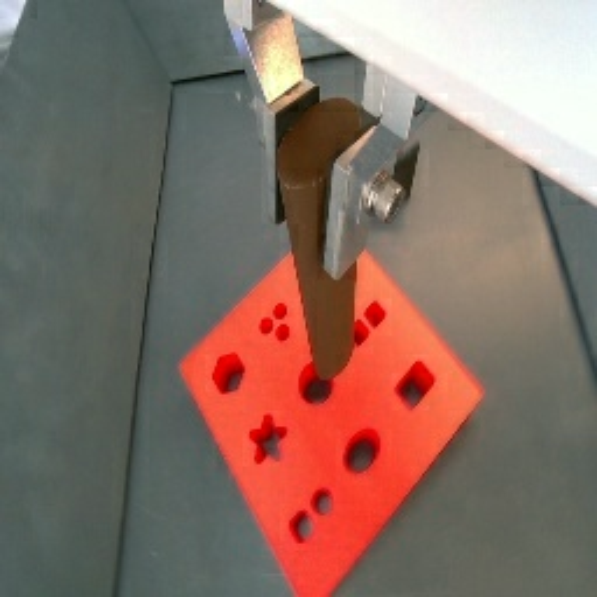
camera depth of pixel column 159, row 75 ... 61.6 cm.
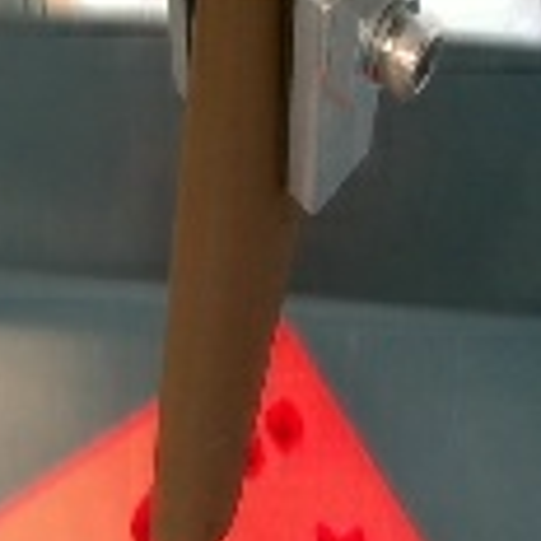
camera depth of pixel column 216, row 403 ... 17.9 cm.
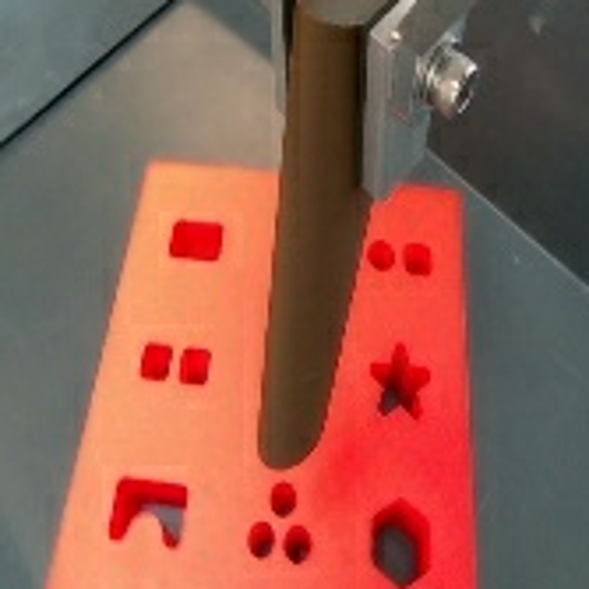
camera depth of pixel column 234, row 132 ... 48.0 cm.
